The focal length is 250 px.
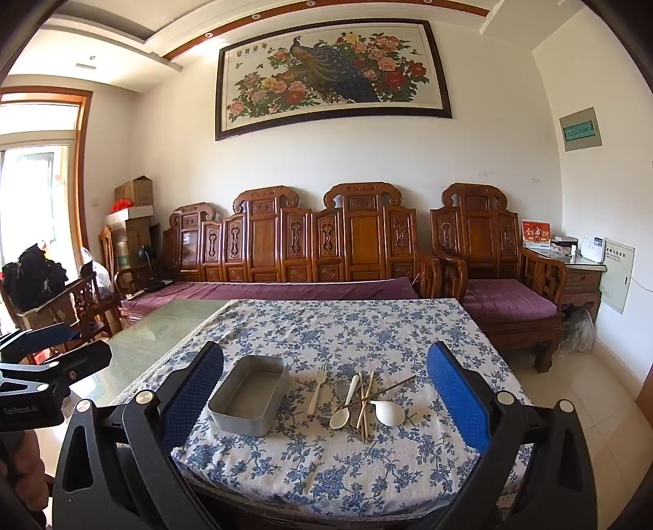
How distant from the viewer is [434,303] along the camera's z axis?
0.927 metres

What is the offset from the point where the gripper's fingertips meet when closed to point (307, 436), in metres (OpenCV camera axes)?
(-0.033, 0.261, 0.267)

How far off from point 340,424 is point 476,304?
94.5cm

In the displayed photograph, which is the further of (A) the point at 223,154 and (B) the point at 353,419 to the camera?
(A) the point at 223,154

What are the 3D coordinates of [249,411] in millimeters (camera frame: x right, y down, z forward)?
(-160, 287, 458)

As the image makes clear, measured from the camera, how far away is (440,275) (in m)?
1.005

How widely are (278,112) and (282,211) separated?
0.778 metres

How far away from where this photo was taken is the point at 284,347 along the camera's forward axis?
714 mm

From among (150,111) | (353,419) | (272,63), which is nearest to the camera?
(353,419)

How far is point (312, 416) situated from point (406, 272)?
1298 millimetres

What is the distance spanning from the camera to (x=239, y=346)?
0.720 metres

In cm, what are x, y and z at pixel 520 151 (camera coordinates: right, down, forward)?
(148.1, -93.9, 129.6)

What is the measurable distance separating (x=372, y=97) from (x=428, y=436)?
187.8 centimetres

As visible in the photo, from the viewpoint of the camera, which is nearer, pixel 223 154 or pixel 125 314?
pixel 125 314

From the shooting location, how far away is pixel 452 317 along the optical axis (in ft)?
2.608

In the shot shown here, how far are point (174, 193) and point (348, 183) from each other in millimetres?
1548

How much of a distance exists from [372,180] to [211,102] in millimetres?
1545

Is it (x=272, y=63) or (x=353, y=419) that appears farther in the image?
(x=272, y=63)

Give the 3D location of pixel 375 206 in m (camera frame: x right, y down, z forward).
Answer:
(0.334, -0.455, 1.597)

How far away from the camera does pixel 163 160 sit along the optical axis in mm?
1827

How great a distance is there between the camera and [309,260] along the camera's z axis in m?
1.700

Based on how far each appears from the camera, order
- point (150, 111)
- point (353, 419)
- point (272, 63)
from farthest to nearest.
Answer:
point (150, 111) → point (272, 63) → point (353, 419)

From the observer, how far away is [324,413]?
455 mm

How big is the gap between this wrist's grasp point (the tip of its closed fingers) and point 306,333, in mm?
678

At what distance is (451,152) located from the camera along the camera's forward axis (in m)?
1.442

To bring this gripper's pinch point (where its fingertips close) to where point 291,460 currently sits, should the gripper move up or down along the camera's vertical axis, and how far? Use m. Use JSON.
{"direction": "down", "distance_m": 0.279}

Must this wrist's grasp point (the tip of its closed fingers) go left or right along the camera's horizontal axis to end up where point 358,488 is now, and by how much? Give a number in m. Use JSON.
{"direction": "right", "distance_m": 0.050}
